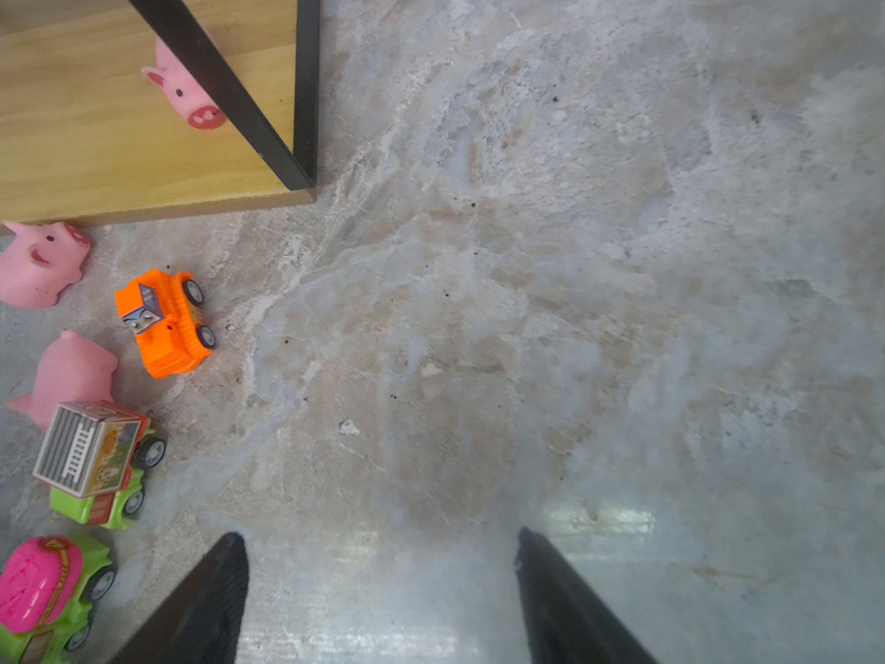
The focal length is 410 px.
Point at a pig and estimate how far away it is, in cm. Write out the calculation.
Position in the image: (37, 267)
Edges: (25, 307), (50, 224)
Size in pixels = √((50 − 25)² + (307 − 224)²) = 87 px
Physical size ≈ 4.2 cm
Distance = focal length × physical size ÷ size in pixels = 410 × 4.2 ÷ 87 = 19.8 cm
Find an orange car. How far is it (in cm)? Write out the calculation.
Position in the image: (161, 300)
Edges: (146, 273), (193, 368)
Size in pixels = √((193 − 146)² + (368 − 273)²) = 106 px
Physical size ≈ 4.6 cm
Distance = focal length × physical size ÷ size in pixels = 410 × 4.6 ÷ 106 = 17.8 cm
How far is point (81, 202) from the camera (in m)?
0.222
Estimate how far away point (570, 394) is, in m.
0.165
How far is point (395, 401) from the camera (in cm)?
17.9
